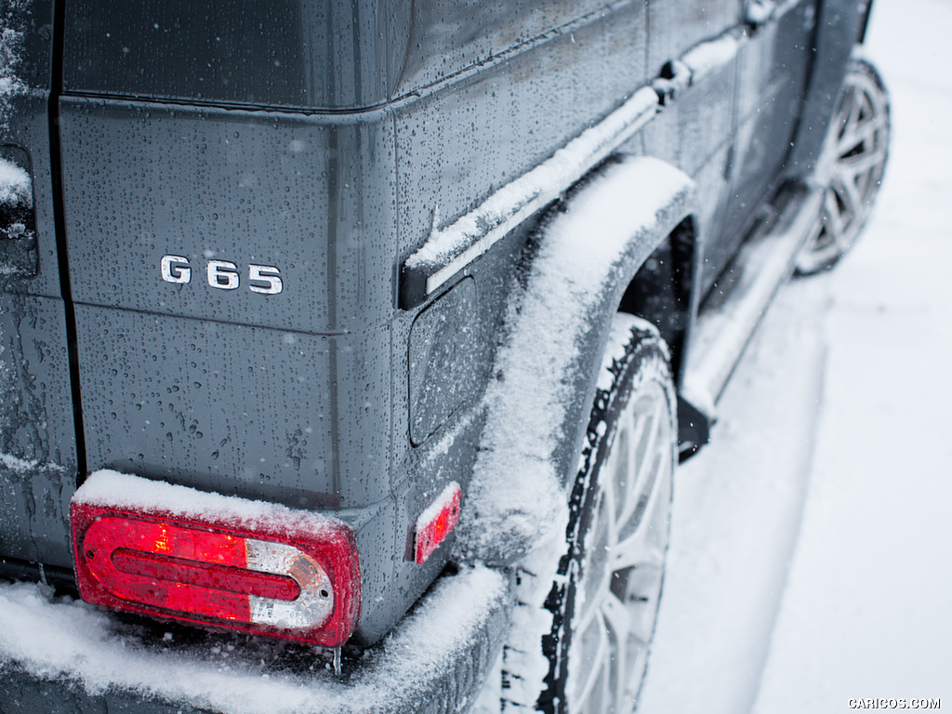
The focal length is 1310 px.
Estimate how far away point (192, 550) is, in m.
1.451
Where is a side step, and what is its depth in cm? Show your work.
Position in the image: (742, 307)
Endpoints: (680, 451), (800, 187)
Size in pixels = sqrt((800 - 680)**2 + (451 - 187)**2) = 290 px
Real size ~ 62.8 cm
Distance from the camera = focal length * real size / size in pixels = 1310 * 62.8 / 290 = 283.7 cm
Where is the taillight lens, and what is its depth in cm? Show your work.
Position in the image: (213, 560)
Endpoints: (73, 525), (359, 594)
Size in pixels = sqrt((359 - 73)**2 + (594 - 525)**2) = 294 px
Real size ~ 32.5 cm
Distance from the camera = focal length * real size / size in pixels = 1310 * 32.5 / 294 = 144.8 cm
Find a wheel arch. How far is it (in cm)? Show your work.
Position in the image: (573, 343)
Endpoints: (476, 560), (656, 160)
Size in pixels = sqrt((656 - 476)**2 + (560 - 160)**2) = 439 px
Real size ~ 57.1 cm
Distance from the camera = focal length * real size / size in pixels = 1310 * 57.1 / 439 = 170.4 cm
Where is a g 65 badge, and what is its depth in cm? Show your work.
Position in the image: (223, 274)
Endpoints: (159, 267), (283, 283)
Size in pixels = sqrt((283 - 159)**2 + (283 - 267)**2) = 125 px
Real size ~ 13.0 cm
Distance from the camera = focal length * real size / size in pixels = 1310 * 13.0 / 125 = 136.2 cm
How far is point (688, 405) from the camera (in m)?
2.308
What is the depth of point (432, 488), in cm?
157.2
